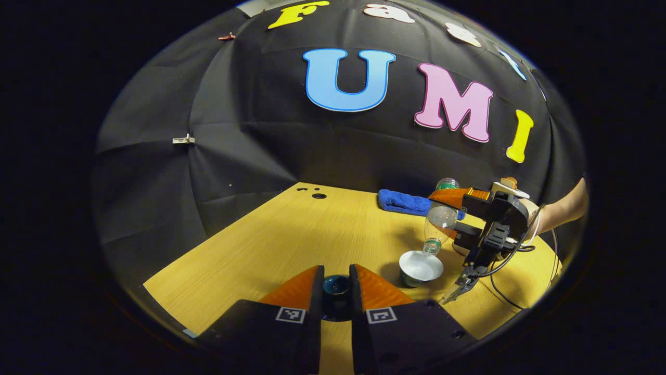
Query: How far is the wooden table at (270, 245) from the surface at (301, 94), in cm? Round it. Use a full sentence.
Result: The wooden table at (270, 245) and the surface at (301, 94) sit about 57 cm from each other.
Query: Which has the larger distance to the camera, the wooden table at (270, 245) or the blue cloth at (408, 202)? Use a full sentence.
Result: For the wooden table at (270, 245) versus the blue cloth at (408, 202), the deeper object is the blue cloth.
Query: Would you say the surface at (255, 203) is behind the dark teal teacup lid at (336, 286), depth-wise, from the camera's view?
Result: Yep
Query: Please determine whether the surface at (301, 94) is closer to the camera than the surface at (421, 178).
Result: Yep
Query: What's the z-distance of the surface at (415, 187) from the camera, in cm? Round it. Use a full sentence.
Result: The camera is separated from the surface at (415, 187) by 63 cm.
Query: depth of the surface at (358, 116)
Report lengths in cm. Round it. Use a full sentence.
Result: The image puts the surface at (358, 116) at a depth of 53 cm.
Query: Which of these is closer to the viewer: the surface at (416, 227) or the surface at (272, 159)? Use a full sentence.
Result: Looking at the surface at (416, 227) and the surface at (272, 159), the camera sits closer to the surface at (416, 227).
